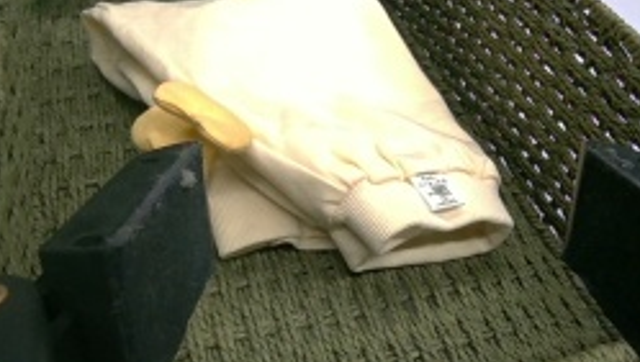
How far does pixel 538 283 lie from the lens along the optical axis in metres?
0.276

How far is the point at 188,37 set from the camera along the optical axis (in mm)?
286

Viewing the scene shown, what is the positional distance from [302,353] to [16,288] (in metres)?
0.173

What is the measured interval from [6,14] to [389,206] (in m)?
0.191

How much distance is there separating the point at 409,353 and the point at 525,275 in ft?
0.265

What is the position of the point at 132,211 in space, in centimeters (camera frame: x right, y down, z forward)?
(-2.7, 0.5, 8.2)

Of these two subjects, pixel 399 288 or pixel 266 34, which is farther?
pixel 266 34

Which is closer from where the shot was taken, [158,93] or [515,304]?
[158,93]

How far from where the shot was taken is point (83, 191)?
10.95 inches

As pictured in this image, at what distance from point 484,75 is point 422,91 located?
0.138 feet

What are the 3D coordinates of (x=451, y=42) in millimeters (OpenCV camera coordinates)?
(87, -91, 368)

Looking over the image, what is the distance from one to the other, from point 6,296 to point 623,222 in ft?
0.303

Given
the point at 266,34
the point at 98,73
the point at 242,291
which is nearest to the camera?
the point at 242,291

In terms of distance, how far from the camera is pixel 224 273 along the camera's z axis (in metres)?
0.256

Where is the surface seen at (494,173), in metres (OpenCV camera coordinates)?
(0.089, -0.004, 0.277)

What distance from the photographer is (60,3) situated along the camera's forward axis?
1.271ft

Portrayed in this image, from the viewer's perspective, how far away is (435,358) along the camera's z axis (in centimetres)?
23.9

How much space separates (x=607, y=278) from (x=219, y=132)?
15.9 cm

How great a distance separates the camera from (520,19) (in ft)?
0.991

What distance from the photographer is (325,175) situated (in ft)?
0.772

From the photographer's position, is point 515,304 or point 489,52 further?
point 489,52

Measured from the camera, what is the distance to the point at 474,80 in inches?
13.70

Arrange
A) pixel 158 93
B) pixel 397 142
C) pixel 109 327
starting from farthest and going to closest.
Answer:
pixel 397 142 → pixel 158 93 → pixel 109 327
